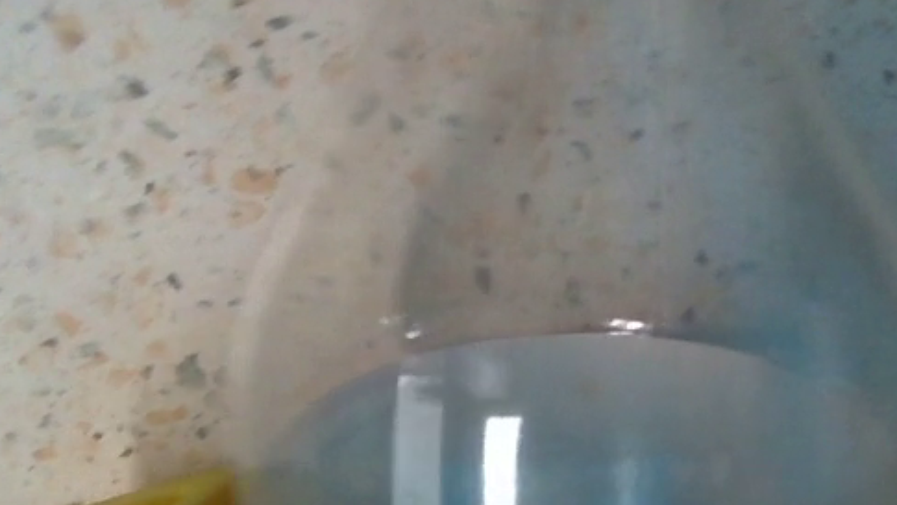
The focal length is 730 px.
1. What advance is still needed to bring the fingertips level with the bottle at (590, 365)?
11 millimetres.
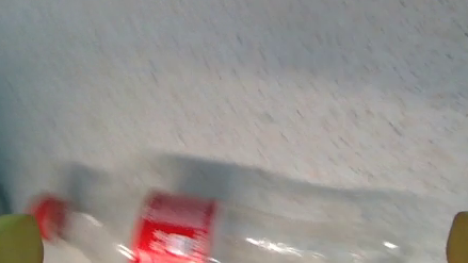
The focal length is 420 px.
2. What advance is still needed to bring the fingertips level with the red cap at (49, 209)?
159 millimetres.
